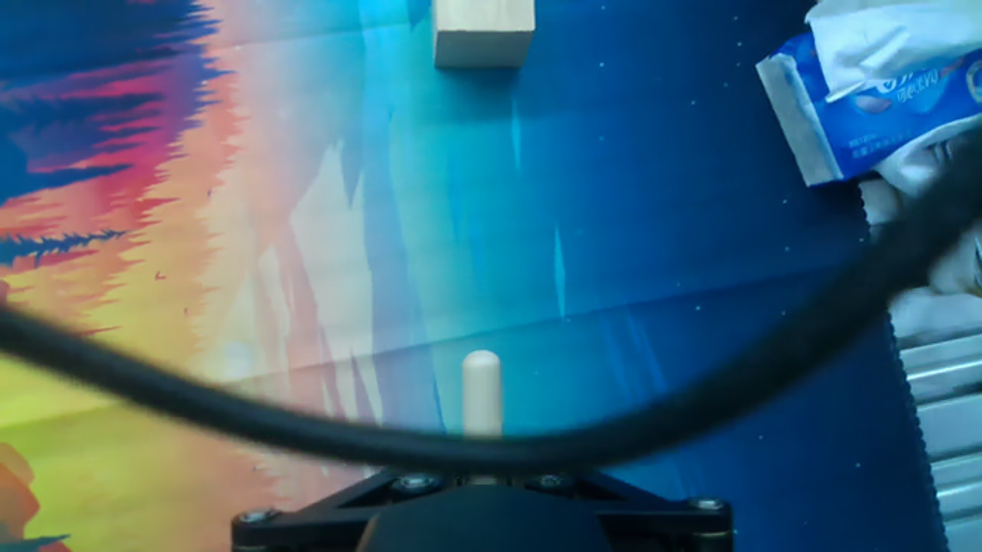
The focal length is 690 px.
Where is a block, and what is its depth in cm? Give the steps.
Location: (482, 28)
Endpoints: (434, 34), (533, 34)
Apparent size = 533 - 434 = 99 px
Real size ≈ 5.9 cm
Depth = focal length * real size / apparent size = 690 * 5.9 / 99 = 41.1 cm
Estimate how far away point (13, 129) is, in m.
0.435
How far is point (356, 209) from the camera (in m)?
0.450
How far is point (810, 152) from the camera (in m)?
0.460
